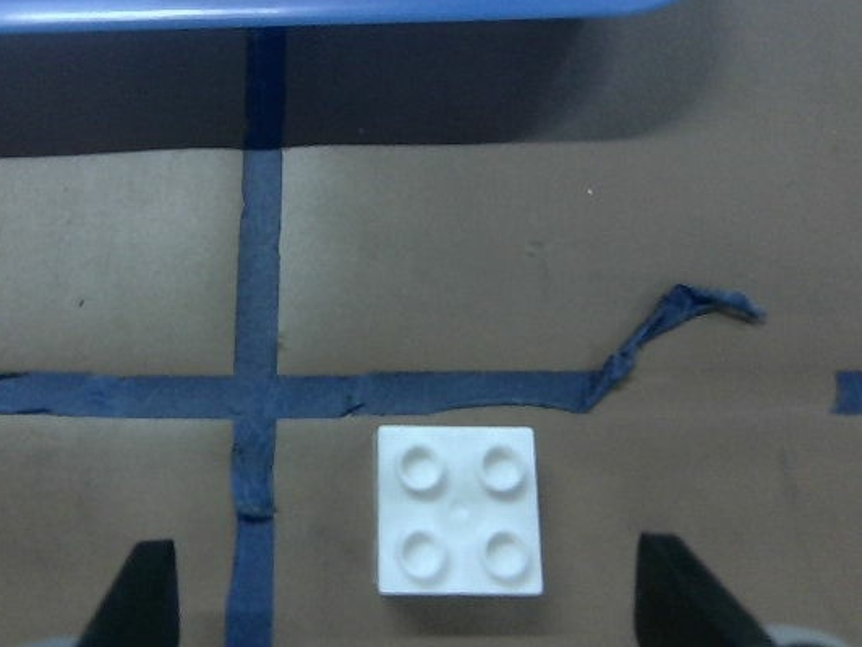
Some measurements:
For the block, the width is three centimetres.
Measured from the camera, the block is fifteen centimetres away.
